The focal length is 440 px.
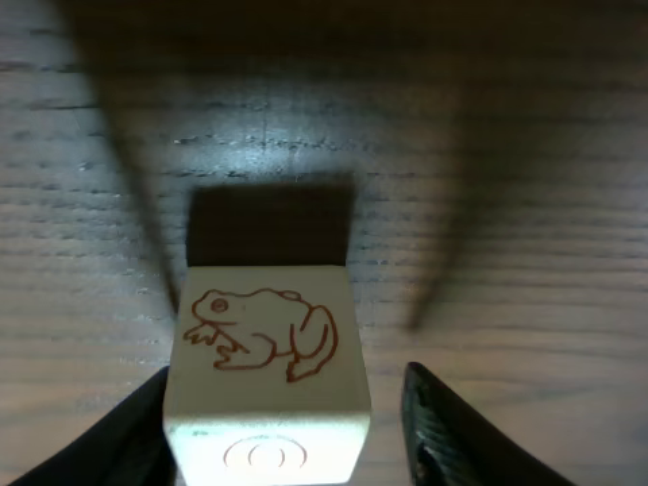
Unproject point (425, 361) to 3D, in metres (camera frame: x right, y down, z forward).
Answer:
(0.025, 0.030, 0.113)

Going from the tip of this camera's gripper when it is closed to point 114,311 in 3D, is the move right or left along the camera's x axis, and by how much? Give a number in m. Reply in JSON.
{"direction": "left", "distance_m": 0.035}

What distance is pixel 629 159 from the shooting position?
7.4 centimetres

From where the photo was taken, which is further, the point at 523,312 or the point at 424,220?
the point at 523,312

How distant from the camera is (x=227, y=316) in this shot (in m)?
0.075

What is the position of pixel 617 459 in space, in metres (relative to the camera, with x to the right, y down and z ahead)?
(0.112, 0.083, 0.177)

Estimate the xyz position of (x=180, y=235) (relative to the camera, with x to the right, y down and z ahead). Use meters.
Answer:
(-0.025, -0.001, 0.075)

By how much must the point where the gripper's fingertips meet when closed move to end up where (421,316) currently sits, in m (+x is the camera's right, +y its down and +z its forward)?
(0.030, -0.018, 0.005)

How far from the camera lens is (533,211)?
8.0 cm

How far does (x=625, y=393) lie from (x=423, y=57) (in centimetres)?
12.9

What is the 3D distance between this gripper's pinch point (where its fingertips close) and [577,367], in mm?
81

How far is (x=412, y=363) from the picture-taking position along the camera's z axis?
94 mm

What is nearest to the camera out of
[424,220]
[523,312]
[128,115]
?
[128,115]

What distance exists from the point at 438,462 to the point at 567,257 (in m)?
0.046

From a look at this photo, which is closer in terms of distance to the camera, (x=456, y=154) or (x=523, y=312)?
(x=456, y=154)

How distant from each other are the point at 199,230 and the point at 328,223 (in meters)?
0.023

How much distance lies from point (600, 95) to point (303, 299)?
2.17 inches

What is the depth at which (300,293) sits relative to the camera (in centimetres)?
8.1

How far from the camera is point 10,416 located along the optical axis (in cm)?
11.5

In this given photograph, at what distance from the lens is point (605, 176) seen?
76 millimetres

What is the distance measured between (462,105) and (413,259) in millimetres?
31

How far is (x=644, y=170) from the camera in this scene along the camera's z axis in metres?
0.076

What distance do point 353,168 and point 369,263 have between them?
23mm

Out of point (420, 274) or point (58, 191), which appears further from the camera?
point (420, 274)

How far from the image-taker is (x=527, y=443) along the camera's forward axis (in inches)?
6.27

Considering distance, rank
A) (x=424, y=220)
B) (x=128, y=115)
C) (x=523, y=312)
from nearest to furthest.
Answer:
(x=128, y=115), (x=424, y=220), (x=523, y=312)

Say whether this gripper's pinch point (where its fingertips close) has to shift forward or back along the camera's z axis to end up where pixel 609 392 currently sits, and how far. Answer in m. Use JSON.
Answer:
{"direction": "forward", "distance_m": 0.040}
